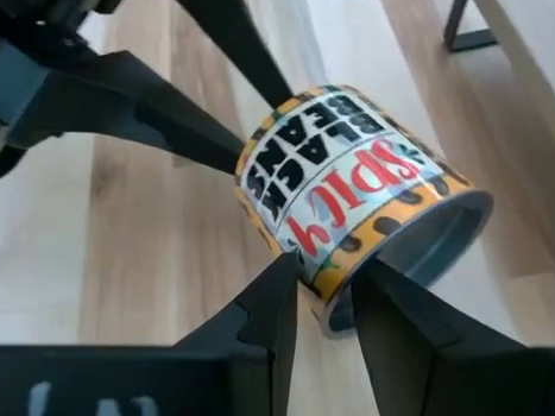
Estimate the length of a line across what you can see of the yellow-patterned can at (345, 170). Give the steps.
Physical size ≈ 7.3 cm
Endpoints: (297, 96), (419, 282)
Apparent size = sqrt((419 - 297)^2 + (282 - 96)^2) = 222 px
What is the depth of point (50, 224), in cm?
19.0
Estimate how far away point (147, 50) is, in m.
0.238
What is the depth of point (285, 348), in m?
0.077
